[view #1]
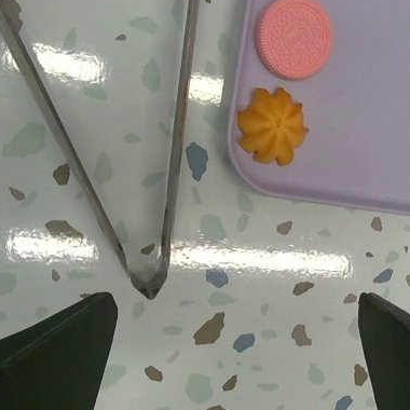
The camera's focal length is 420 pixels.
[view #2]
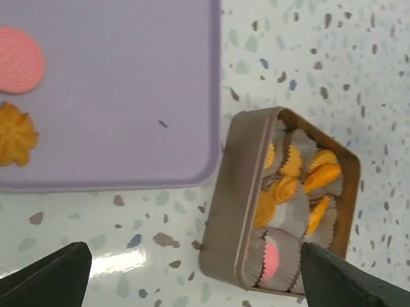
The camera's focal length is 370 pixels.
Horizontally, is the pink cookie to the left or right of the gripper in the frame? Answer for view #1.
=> right
